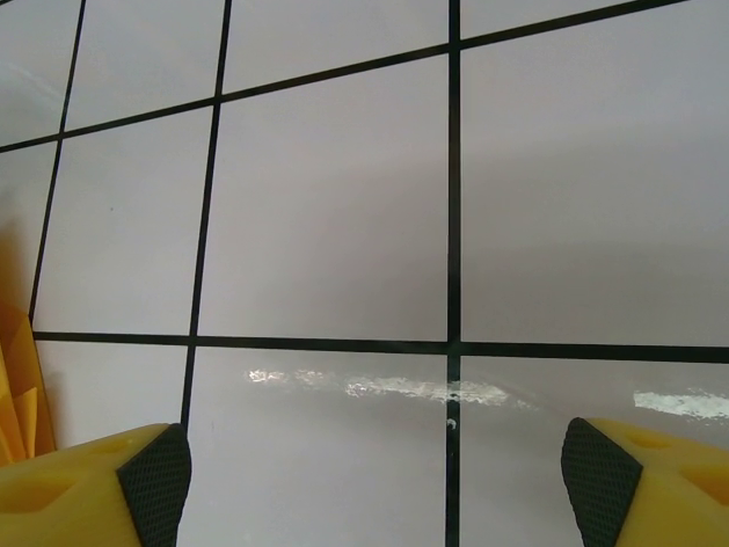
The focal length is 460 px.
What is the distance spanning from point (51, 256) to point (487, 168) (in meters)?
0.202

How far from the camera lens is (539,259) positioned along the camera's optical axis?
0.130 metres

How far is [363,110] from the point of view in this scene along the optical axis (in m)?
0.162

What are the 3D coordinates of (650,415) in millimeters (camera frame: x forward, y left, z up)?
(113, -72, -36)

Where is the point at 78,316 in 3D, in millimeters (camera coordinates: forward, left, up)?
(201, 127, -19)

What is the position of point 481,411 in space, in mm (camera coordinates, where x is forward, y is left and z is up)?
(129, -33, -39)

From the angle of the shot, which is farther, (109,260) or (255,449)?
(109,260)

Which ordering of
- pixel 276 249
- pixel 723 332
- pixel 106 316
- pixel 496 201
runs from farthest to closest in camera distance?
pixel 106 316, pixel 276 249, pixel 496 201, pixel 723 332

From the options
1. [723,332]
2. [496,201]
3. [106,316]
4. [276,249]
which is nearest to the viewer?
[723,332]

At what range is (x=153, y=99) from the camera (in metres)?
0.207

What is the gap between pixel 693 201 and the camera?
0.388 ft

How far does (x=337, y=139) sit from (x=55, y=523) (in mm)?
137

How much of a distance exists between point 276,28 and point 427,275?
12.3 centimetres

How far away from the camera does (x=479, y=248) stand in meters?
0.138

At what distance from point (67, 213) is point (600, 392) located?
0.765 feet

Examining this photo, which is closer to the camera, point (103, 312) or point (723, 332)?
point (723, 332)

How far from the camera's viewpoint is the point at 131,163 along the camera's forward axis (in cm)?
20.5

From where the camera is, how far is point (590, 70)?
0.441 feet

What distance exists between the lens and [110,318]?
0.193 metres

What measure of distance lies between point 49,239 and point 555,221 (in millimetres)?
224

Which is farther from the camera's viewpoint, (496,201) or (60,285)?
(60,285)

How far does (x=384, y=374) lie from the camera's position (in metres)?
0.142

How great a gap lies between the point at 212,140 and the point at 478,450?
153 millimetres
